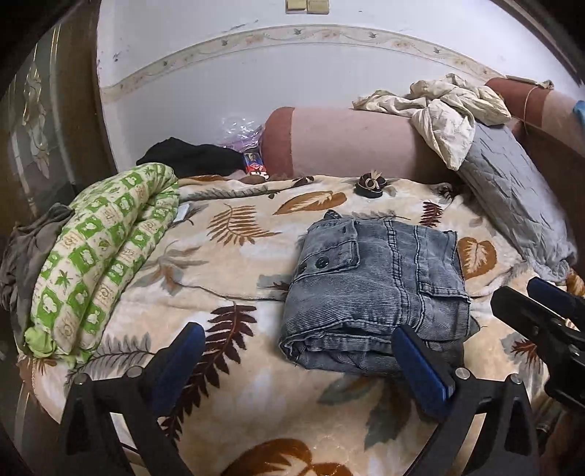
Q: Camera-wise, the pink bolster located at (347, 143) or the pale wall located at (226, 84), which is closer? Reply in plain English.
A: Closer: the pink bolster
Q: Taking depth into account, what's the distance between the pink bolster located at (347, 143) and the pale wall located at (226, 84)? Reply in plain English.
A: It comes to 0.578 m.
Q: Next, the distance between the spot at pixel (402, 300) and the spot at pixel (165, 331). Reply in plain English.
A: Straight line: 0.280 m.
Q: Tell me the distance from the viewpoint to the spot at pixel (299, 357). Reply in plain English.
A: It's roughly 0.215 m from the lens.
Q: distance from camera to the spot at pixel (374, 366)? Reply in plain English.
A: 0.204 m, roughly.
Q: The spot at pixel (148, 154) — depth? Reply in plain English.
A: Roughly 0.658 m from the viewpoint.
